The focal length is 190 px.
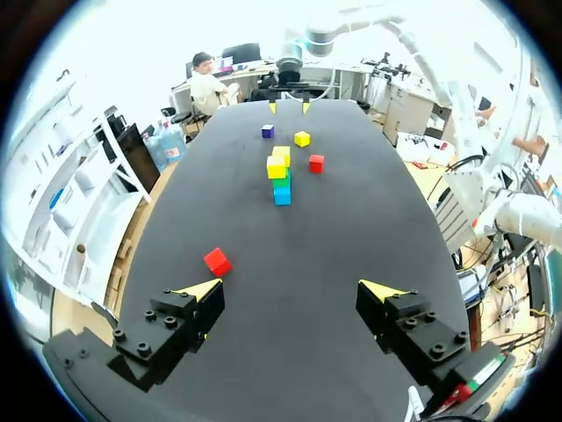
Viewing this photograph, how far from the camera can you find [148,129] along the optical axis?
1656 mm

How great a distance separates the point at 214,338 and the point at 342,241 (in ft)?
0.878

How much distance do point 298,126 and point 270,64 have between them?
7.830 feet

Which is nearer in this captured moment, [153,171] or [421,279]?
[421,279]

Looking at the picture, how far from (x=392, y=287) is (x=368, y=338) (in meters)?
0.095

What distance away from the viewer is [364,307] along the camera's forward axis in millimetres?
92

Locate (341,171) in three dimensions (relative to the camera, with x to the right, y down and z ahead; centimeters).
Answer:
(12.5, -10.5, 42.8)

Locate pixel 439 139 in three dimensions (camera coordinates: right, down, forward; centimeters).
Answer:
(202.9, -102.8, 172.8)

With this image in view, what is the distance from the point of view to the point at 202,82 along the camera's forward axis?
1.475 m

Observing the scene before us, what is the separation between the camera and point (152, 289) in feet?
0.842

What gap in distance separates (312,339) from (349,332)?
0.056 metres

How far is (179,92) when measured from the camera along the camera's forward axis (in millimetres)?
2073

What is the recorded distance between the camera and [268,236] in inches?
12.88

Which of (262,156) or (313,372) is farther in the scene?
(262,156)

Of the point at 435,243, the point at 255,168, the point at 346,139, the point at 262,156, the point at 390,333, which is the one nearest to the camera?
the point at 390,333

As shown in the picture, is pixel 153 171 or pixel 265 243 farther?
pixel 153 171

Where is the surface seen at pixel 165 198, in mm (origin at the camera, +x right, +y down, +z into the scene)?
(-320, -44, 399)

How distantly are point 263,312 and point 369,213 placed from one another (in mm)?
268

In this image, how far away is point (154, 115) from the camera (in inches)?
70.78

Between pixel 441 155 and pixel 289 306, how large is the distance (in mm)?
2497

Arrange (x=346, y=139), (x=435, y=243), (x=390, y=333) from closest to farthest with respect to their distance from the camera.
(x=390, y=333) → (x=435, y=243) → (x=346, y=139)

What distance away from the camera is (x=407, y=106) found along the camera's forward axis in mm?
1453

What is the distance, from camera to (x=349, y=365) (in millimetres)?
187
